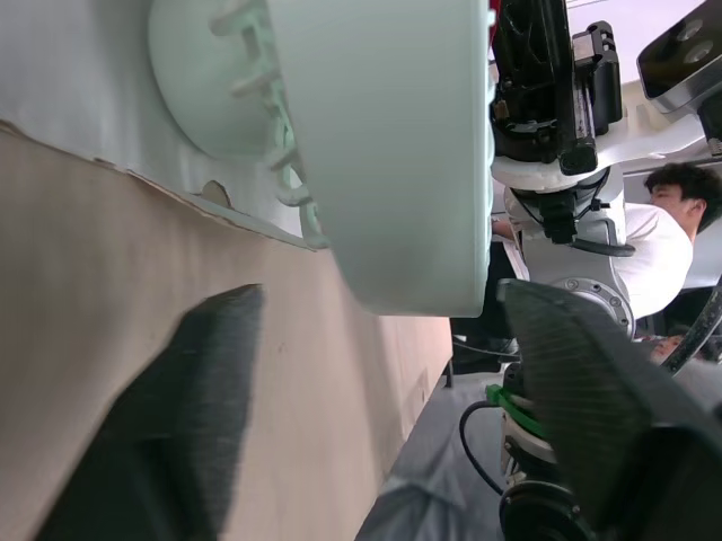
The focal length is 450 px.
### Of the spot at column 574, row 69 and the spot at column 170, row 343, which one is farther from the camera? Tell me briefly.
The spot at column 574, row 69, I'd say.

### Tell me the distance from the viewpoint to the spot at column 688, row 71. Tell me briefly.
That's 16.7 cm.

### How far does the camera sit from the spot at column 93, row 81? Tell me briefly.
I'd say 9.0 cm.

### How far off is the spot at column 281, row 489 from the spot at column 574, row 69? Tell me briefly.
Just about 19.2 cm.

